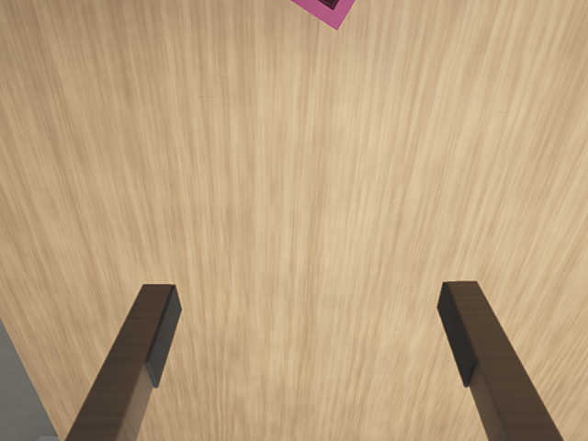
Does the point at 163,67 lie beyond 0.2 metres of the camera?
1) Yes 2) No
1
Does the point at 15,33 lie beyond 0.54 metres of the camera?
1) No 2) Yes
1
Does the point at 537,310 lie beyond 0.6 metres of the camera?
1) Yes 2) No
2
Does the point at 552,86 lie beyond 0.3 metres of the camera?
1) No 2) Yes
1
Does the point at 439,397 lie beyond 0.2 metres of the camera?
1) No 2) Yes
2
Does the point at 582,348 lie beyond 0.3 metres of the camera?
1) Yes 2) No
1
